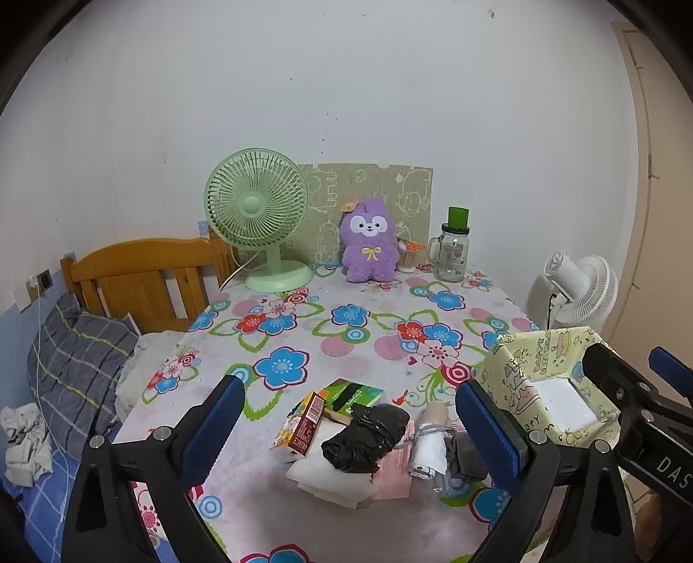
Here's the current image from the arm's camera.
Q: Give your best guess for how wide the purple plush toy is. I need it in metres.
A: 0.126 m
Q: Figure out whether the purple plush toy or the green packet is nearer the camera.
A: the green packet
